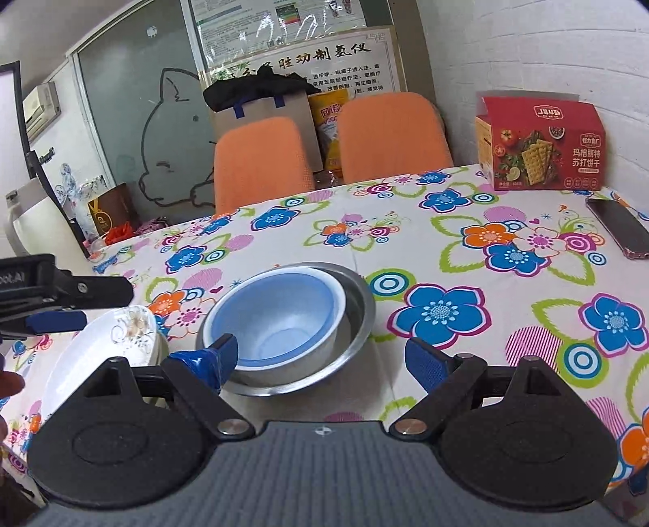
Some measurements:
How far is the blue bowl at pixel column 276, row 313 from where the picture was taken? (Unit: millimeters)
275 mm or so.
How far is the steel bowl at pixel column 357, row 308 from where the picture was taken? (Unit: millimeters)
223 mm or so.
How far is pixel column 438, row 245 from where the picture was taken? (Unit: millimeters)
341 mm or so.
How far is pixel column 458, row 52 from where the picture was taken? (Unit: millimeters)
813 mm or so.
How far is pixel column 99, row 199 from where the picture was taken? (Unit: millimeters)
1370 mm or so.
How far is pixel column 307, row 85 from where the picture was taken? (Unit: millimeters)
1103 mm or so.
